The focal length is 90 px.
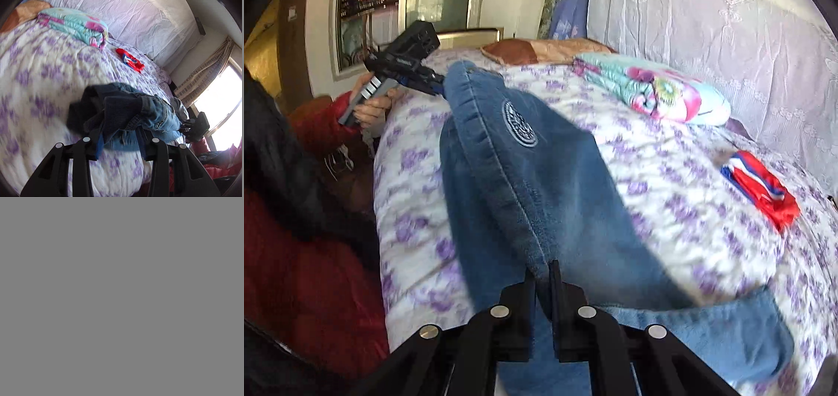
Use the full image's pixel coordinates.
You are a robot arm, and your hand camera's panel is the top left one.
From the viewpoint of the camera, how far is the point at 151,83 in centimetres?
76.7

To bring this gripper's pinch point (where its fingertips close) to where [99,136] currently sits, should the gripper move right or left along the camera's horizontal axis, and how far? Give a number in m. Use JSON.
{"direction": "left", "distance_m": 0.019}

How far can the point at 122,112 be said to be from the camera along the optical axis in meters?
0.10

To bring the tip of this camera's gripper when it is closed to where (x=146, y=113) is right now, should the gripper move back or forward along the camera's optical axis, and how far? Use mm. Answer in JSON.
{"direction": "back", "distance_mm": 29}

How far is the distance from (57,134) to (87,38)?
1.406 feet

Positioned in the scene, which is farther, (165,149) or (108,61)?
(108,61)

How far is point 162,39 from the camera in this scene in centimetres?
77.5

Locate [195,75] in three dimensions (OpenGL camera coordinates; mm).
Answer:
(886, 281, -811)

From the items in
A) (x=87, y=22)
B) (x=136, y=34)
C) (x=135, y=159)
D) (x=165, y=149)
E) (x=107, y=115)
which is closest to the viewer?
(x=165, y=149)

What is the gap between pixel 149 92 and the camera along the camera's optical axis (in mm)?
556

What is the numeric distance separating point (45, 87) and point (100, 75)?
0.17m

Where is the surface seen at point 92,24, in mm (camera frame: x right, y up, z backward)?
(-129, 358, -327)

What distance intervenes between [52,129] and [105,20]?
0.87 metres

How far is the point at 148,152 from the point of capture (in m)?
0.07

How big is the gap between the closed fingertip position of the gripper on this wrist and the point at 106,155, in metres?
0.06

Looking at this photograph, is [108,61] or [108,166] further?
[108,61]

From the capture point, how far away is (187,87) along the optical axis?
901mm

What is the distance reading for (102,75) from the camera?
281 millimetres

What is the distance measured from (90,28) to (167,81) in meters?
1.06

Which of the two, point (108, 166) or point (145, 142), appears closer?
point (145, 142)

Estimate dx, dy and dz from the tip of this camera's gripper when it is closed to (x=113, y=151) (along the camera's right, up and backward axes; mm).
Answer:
(-12, -54, -13)

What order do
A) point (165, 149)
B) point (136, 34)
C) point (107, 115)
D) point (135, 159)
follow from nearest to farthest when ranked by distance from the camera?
point (165, 149), point (107, 115), point (135, 159), point (136, 34)

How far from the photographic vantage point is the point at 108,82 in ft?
0.92

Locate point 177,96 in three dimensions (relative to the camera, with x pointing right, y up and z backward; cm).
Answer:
(70.8, 3.8, -99.1)

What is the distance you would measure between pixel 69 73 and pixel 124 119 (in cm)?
17.8

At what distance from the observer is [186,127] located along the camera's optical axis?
0.31m
